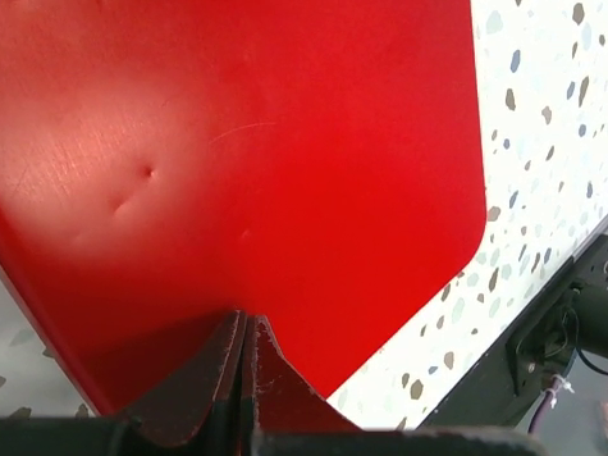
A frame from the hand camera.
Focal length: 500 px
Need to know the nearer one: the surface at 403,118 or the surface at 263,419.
surface at 263,419
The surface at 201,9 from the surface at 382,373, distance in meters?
0.270
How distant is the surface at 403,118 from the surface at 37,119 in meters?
0.122
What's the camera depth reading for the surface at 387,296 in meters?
0.197
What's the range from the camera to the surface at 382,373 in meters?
0.331
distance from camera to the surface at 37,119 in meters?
0.099
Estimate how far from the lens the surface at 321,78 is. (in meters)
0.150
